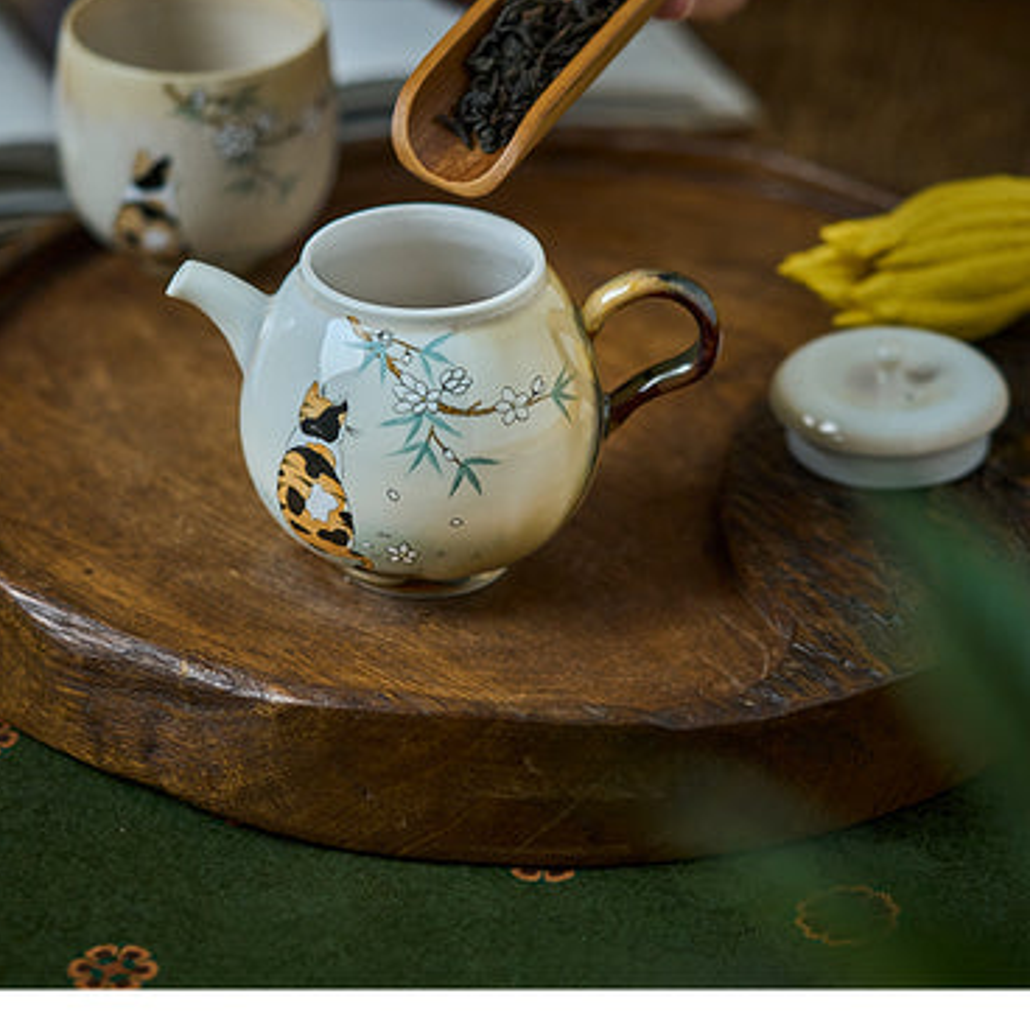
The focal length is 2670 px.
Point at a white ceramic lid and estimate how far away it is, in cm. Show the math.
Location: (888, 398)
Opposite edges: (771, 398), (1009, 398)
Size in pixels = 1009 - 771 = 238 px
Real size ≈ 5.7 cm
Depth = focal length * real size / size in pixels = 2670 * 5.7 / 238 = 63.9 cm
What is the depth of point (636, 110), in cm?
86.9
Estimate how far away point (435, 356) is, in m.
0.57
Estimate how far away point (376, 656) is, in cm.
59.2
